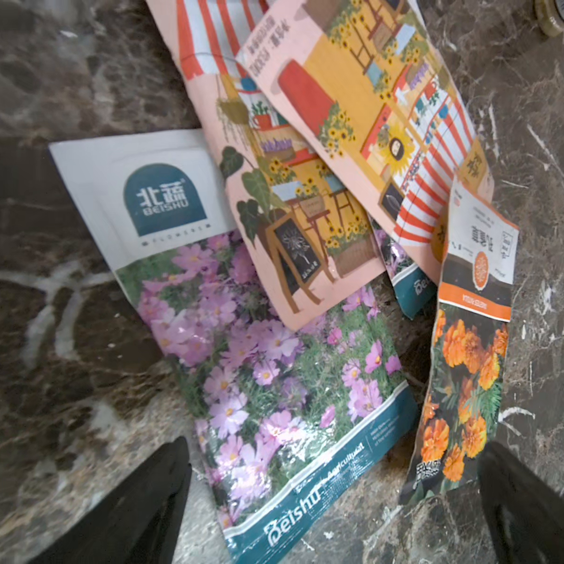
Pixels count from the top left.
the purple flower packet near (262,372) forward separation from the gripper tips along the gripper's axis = 0.043 m
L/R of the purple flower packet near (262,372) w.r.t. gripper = left
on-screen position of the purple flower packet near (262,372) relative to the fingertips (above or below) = above
